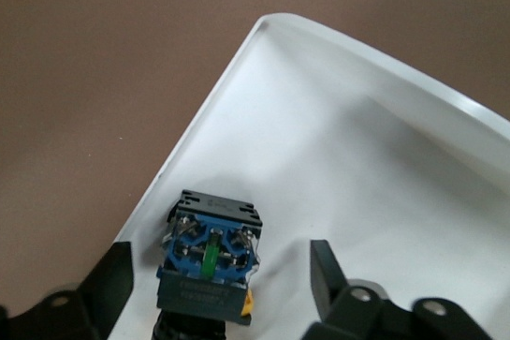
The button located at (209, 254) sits 0.038 m from the gripper's fingertips.
